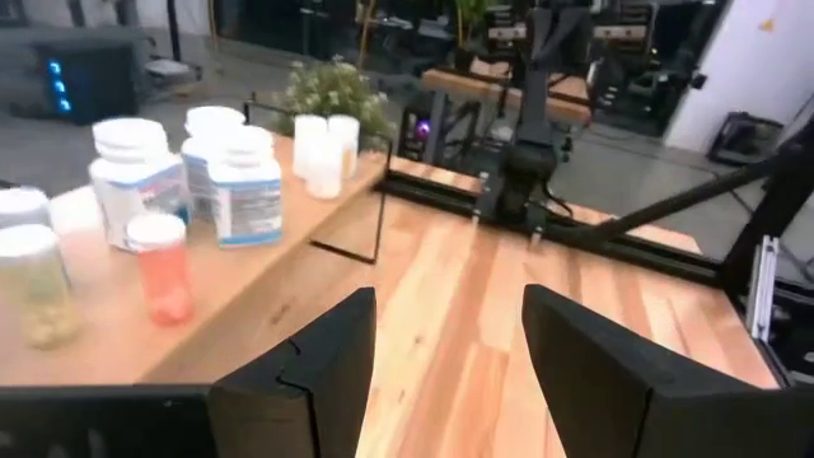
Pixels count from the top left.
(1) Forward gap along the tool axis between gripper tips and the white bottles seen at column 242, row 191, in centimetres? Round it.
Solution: Approx. 19 centimetres.
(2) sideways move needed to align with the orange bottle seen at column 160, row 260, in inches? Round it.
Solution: 6 inches left.
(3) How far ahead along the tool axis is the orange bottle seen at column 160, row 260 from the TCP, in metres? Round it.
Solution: Approx. 0.10 metres.
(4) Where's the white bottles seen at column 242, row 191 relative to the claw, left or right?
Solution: Left.
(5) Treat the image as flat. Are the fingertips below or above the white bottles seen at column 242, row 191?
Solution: Below.
